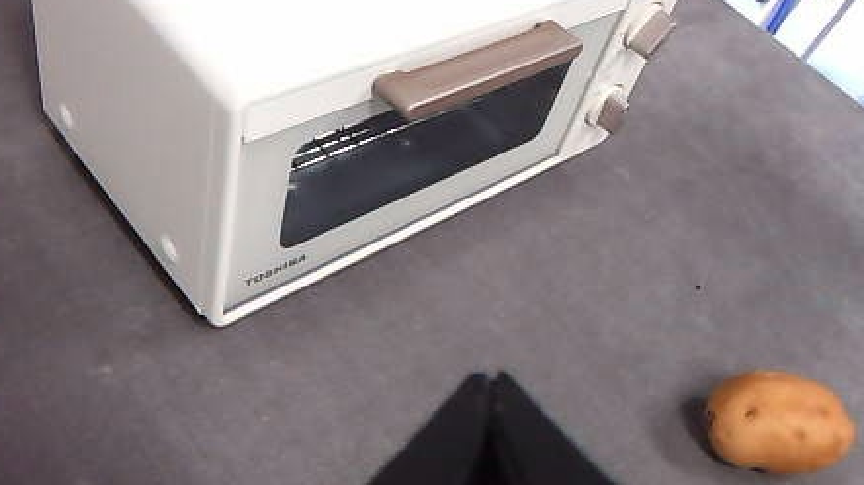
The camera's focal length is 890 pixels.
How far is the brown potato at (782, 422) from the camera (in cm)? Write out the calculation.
Actual size ≈ 9.5 cm
Opposite edges: (704, 422), (855, 422)
Size in pixels = 855 - 704 = 151 px
Distance = focal length × actual size / size in pixels = 890 × 9.5 / 151 = 56.0 cm
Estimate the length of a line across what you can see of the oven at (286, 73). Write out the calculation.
Actual size ≈ 41.0 cm
Opposite edges: (41, 101), (665, 32)
Size in pixels = √((665 - 41)² + (101 - 32)²) = 628 px
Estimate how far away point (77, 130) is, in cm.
54.7
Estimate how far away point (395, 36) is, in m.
0.445
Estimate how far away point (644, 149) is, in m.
0.775
